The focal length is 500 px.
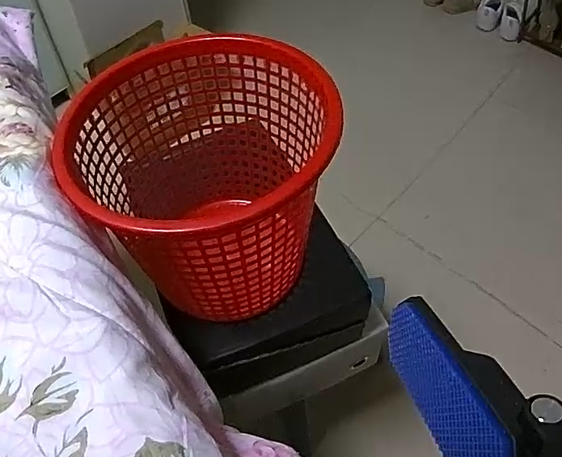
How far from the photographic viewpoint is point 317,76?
1.154ft

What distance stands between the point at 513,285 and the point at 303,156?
2.499ft

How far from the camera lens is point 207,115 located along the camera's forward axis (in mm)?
448

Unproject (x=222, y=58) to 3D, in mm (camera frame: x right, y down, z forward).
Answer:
(-47, -144, 404)

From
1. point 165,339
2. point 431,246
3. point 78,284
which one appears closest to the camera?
point 78,284

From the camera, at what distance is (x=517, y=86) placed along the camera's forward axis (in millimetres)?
1359

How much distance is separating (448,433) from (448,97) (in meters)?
1.399

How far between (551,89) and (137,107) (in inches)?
54.80

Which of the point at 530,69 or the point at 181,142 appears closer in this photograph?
the point at 181,142

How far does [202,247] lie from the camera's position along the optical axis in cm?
31.0

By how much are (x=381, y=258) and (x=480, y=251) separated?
0.229m

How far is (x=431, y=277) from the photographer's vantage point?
101.4 cm

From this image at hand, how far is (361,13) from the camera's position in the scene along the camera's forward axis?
5.460 feet

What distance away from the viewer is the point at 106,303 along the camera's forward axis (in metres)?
0.237

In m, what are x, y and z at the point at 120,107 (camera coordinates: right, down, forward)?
(-0.133, -0.101, 0.394)

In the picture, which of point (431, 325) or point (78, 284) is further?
point (78, 284)

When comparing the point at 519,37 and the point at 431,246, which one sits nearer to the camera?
the point at 431,246

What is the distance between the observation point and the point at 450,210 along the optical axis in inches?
43.82

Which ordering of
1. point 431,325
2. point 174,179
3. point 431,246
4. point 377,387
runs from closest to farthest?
point 431,325 < point 174,179 < point 377,387 < point 431,246

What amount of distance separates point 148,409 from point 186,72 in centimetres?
30.2

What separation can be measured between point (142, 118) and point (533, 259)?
927 millimetres

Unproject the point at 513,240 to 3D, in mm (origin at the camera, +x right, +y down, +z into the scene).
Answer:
(532, 39, 1046)

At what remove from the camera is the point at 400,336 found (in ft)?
0.376
